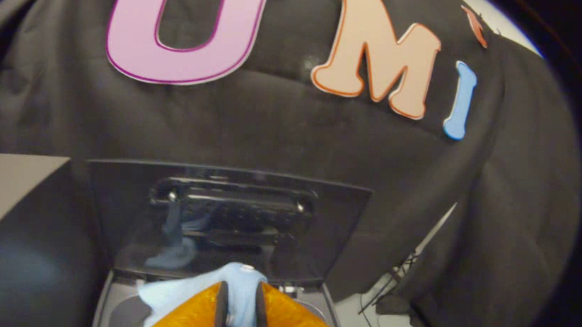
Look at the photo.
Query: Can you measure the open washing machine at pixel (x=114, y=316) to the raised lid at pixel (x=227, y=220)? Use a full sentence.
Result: The distance separating the open washing machine at pixel (x=114, y=316) and the raised lid at pixel (x=227, y=220) is roughly 23.7 centimetres.
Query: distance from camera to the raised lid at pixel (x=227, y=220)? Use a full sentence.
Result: The distance between the camera and the raised lid at pixel (x=227, y=220) comes out to 23.6 centimetres.
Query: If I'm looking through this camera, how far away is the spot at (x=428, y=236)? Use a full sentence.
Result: The spot at (x=428, y=236) lies at roughly 89.3 centimetres from the camera.
